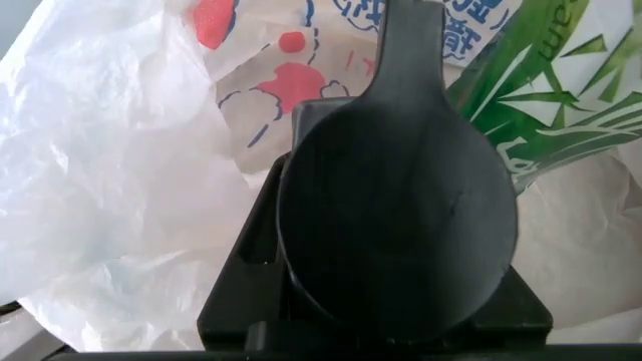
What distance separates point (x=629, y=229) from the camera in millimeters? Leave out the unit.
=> 196
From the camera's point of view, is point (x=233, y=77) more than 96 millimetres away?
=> yes
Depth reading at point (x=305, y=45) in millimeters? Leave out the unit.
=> 218
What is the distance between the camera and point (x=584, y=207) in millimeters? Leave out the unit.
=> 201
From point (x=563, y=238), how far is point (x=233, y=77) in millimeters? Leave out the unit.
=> 227
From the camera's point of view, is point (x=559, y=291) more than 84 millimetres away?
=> yes
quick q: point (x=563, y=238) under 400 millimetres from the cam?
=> yes
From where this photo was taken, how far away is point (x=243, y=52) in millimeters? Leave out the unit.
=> 204
